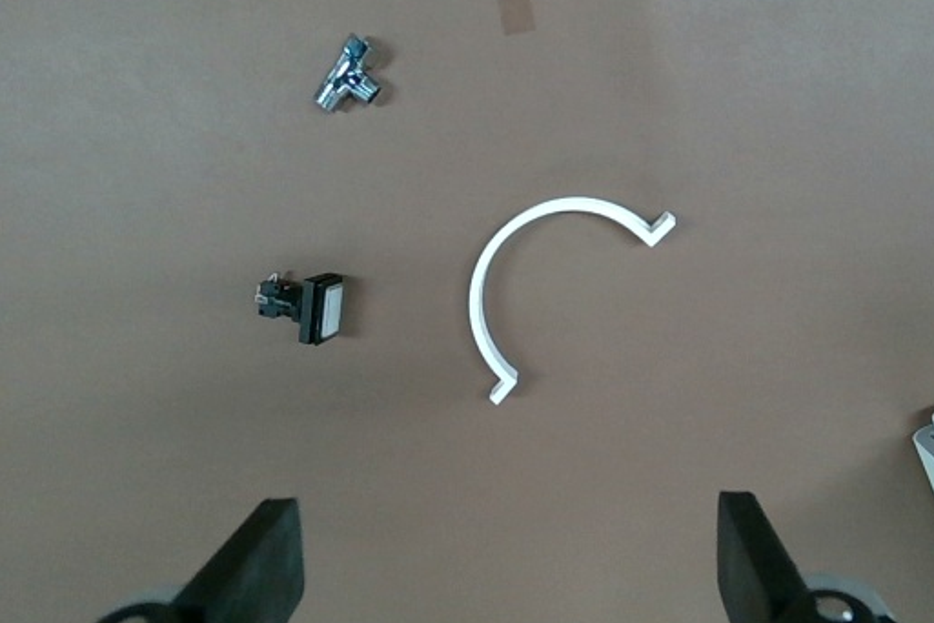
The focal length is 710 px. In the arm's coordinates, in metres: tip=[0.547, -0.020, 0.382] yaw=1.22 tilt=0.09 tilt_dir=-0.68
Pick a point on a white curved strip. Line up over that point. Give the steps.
White curved strip: pixel (561, 206)
Where the gripper would land: (558, 238)
Offset right in the image ≈ 0.002 m
Offset up in the image ≈ 0.025 m
Image right, in the arm's axes = (cos(yaw), sin(yaw)) = (cos(1.22), sin(1.22)) = (0.344, 0.939)
Image up, in the arm's axes = (-sin(yaw), cos(yaw)) = (-0.939, 0.344)
Move = offset right × image right + offset up × image up = 0.002 × (0.344, 0.939) + 0.025 × (-0.939, 0.344) = (-0.023, 0.010) m
Target = tip + move = (0.547, -0.020) + (-0.023, 0.010) = (0.524, -0.010) m
Length of the move = √((-0.023)² + 0.010²) = 0.025 m
Already lined up (within 0.02 m)? 0.025 ≥ 0.02, so no
